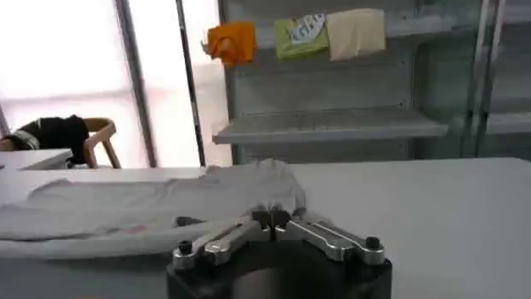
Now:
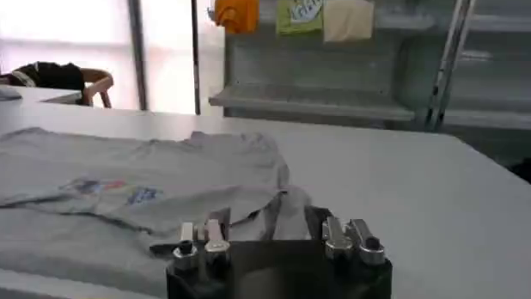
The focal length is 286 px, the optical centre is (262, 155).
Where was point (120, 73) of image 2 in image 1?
[123, 119]
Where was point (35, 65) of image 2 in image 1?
[38, 122]
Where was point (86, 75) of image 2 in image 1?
[89, 124]
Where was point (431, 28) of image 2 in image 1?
[453, 29]
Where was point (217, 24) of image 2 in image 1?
[213, 57]
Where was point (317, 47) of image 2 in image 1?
[324, 67]
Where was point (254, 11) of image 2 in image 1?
[251, 38]
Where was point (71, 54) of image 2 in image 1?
[74, 105]
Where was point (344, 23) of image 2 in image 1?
[351, 37]
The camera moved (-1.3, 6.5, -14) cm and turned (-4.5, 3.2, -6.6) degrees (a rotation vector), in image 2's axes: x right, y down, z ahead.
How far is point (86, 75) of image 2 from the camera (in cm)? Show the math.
Match in image 1: (89, 124)
Lens distortion: small
Without the rotation = (89, 124) rotated by (4.5, -3.2, 6.6) degrees = (70, 78)
Disparity in x = 70 − 86 = -16 px
Pixels from centre = 70 − 262 = -192 px
Depth = (focal length × move right − pixels from centre × move ahead) / disparity = (286 × (-1.3) − (-192) × (-14)) / (-16) = (-371.8 − 2688) / (-16) = -3059.8 / (-16) = 191.2 cm
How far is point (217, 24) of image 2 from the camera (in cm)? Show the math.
Match in image 1: (213, 57)
Lens distortion: small
Without the rotation = (213, 57) rotated by (4.5, -3.2, 6.6) degrees = (208, 24)
Disparity in x = 208 − 217 = -9 px, too small to triangulate
Depth ≈ 119.9 cm
